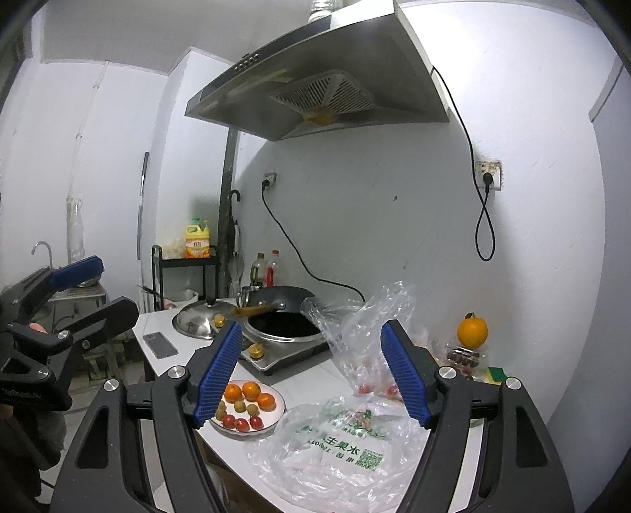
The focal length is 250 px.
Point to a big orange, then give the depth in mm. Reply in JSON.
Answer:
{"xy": [472, 331], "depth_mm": 553}

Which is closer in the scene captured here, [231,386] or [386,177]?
[231,386]

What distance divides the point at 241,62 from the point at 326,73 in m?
0.261

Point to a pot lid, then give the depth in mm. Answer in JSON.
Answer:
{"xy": [197, 322], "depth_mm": 829}

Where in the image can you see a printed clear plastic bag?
(335, 451)

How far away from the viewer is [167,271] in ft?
4.249

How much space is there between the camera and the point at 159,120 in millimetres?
1254

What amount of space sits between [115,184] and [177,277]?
0.829 metres

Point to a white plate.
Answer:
[280, 411]

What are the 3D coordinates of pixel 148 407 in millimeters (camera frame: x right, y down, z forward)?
(-54, 49, 54)

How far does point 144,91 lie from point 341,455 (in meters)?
2.266

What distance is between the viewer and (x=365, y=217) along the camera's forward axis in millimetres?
905

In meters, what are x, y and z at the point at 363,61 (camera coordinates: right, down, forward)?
(0.127, -0.505, 0.481)

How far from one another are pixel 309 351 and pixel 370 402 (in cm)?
27.5

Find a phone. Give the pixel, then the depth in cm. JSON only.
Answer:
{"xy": [159, 344], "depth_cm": 63.9}

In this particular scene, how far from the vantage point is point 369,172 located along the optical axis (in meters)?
0.883

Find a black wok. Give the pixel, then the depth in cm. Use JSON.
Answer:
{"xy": [283, 320], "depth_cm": 76.2}

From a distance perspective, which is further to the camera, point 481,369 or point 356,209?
point 356,209

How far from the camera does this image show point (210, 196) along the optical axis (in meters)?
1.376

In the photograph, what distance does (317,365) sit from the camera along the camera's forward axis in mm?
691

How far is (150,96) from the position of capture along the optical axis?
4.068 ft

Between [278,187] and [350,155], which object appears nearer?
[350,155]

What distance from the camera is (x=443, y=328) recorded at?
2.373 feet
